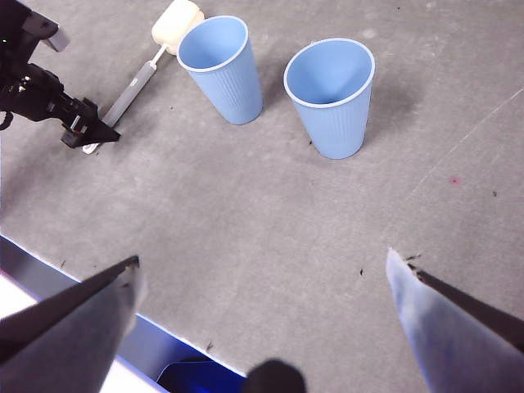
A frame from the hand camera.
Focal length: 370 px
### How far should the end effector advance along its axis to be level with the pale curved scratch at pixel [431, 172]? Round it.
10 in.

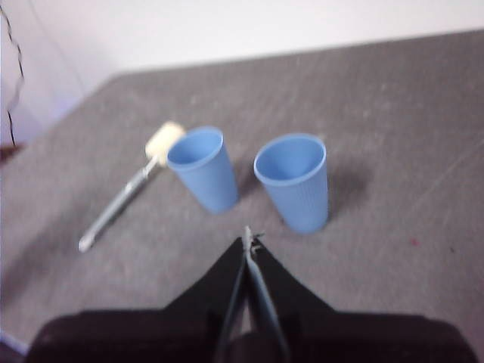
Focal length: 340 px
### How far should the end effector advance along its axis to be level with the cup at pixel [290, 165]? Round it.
11 in.

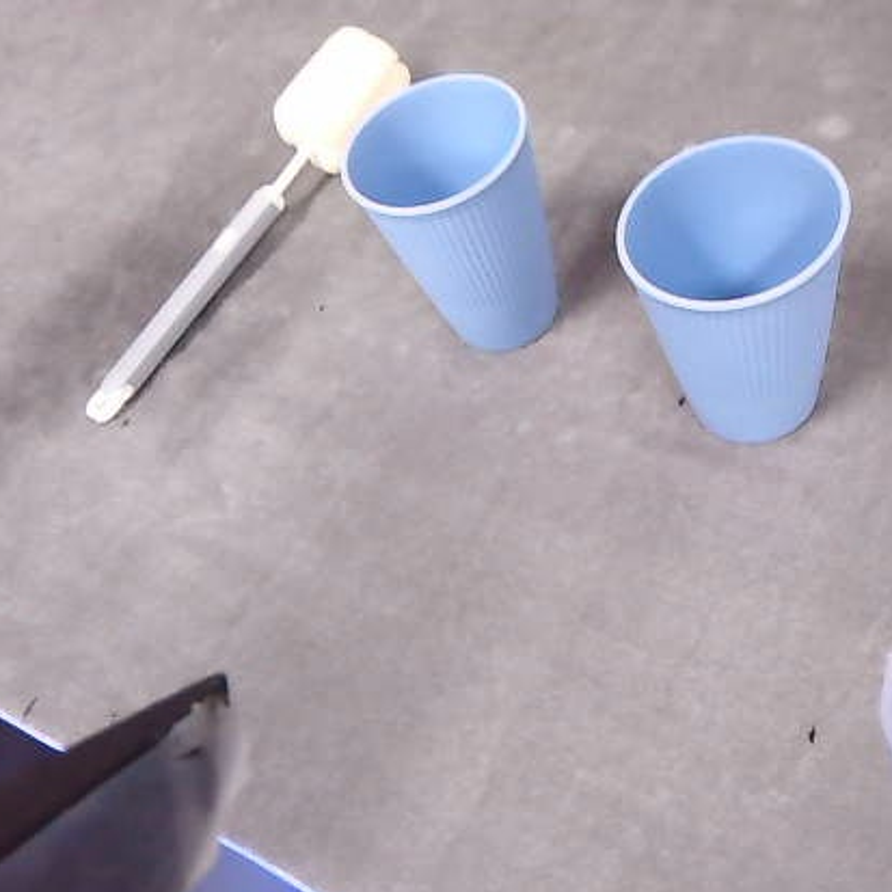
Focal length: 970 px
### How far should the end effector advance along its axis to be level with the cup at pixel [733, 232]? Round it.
12 in.

